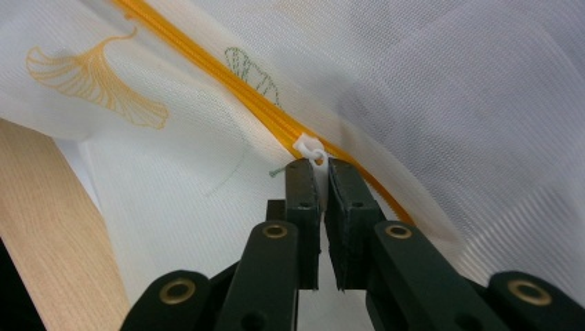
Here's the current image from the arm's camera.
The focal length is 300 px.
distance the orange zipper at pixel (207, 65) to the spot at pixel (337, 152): 77 millimetres
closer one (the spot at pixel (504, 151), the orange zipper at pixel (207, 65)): The spot at pixel (504, 151)
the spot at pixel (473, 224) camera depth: 121 millimetres
